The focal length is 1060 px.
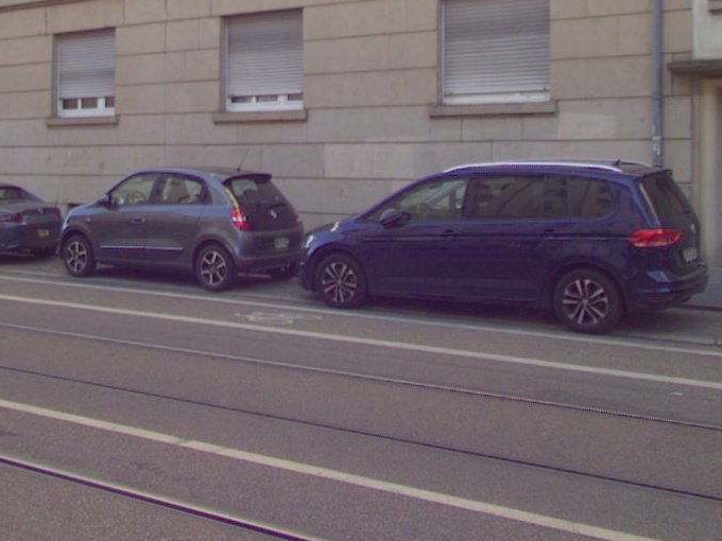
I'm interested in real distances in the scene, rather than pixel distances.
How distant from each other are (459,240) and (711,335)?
253 cm

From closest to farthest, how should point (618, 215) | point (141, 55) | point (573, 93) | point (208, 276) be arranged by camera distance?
point (618, 215) → point (208, 276) → point (573, 93) → point (141, 55)

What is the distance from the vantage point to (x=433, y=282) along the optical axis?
11564mm

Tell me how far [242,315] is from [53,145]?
10318 millimetres

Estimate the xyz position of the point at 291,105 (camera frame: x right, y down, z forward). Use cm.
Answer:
(-114, -263, 1734)

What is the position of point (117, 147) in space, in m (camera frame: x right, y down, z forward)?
(-4.49, -2.17, 19.06)

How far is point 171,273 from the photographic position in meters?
13.8

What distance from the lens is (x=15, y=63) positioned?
66.8 feet

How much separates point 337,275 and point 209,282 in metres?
1.97

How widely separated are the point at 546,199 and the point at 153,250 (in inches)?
213

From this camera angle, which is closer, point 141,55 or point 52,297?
point 52,297

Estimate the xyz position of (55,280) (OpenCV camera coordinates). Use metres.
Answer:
(-4.38, 0.17, 14.91)

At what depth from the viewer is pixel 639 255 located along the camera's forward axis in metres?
10.6

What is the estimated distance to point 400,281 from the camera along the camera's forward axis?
38.5ft

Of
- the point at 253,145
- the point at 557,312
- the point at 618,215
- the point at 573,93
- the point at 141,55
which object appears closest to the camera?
the point at 618,215

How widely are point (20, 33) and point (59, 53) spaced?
1071 millimetres

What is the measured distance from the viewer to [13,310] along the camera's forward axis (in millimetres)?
10789

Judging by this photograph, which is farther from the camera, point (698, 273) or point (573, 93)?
point (573, 93)

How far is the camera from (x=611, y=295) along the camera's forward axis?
10.7 metres

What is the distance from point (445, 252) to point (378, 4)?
6.02 m

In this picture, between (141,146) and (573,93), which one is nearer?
(573,93)

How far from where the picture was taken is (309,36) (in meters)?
16.8

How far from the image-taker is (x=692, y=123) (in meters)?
14.0
